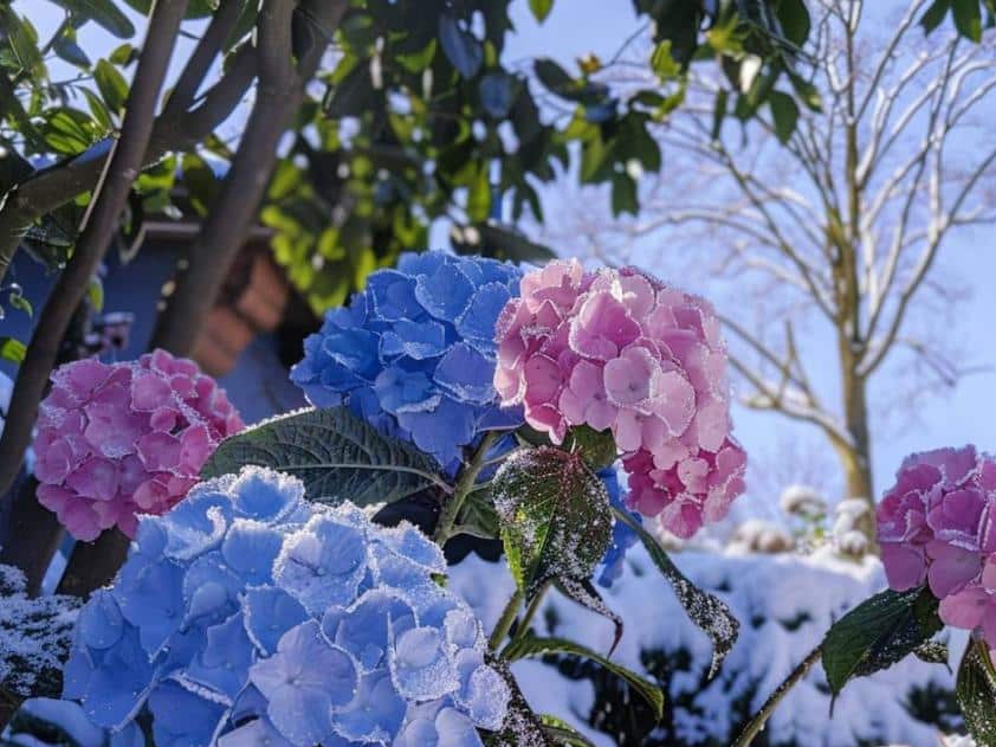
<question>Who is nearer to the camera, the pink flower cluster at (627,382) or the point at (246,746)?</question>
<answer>the point at (246,746)</answer>
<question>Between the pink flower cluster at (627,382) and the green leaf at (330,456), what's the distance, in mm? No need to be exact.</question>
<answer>186 mm</answer>
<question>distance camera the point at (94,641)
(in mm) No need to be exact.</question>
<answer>613 mm</answer>
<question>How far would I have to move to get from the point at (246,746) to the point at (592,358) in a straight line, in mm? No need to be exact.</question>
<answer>264 mm</answer>
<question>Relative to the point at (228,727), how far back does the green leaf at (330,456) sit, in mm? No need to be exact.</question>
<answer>190 mm</answer>
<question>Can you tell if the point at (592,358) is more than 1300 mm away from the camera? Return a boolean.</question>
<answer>false</answer>
